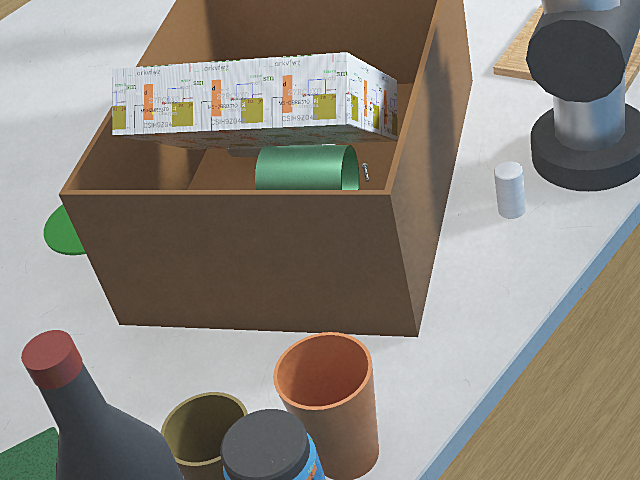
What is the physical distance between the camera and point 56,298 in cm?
109.3

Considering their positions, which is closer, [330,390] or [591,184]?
[330,390]

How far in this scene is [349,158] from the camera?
107.7 centimetres

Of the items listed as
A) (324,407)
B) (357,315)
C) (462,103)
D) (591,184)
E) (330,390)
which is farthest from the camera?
(462,103)

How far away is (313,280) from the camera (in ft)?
3.071

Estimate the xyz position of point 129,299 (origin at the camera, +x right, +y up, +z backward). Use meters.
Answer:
(-0.182, -0.057, -1.014)

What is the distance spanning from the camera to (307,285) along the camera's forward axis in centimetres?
94.2

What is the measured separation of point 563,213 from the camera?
1.040 meters

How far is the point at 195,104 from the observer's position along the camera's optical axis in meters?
0.919

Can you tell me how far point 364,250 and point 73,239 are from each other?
0.401 meters

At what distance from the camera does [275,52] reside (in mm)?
1263

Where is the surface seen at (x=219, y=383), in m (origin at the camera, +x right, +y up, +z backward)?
(-0.091, -0.130, -0.962)

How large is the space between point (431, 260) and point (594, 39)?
251 mm

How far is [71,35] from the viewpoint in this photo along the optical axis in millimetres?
1509

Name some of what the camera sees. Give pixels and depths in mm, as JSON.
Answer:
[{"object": "cylinder", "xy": [510, 190], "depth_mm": 1023}, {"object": "mug", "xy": [307, 168], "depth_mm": 1032}]

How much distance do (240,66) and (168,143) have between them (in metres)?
0.155

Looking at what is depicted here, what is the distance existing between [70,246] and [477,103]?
0.480 m
